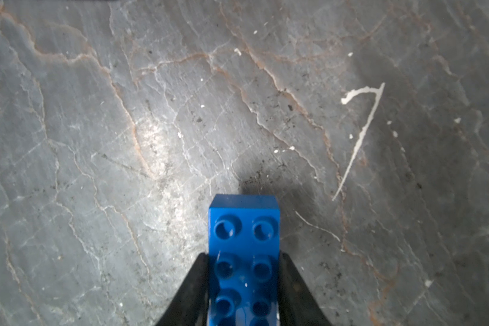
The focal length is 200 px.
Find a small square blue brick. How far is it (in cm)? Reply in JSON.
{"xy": [244, 217], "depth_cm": 8.9}
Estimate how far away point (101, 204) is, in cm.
13.1
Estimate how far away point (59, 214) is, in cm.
13.4
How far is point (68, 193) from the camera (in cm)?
13.2
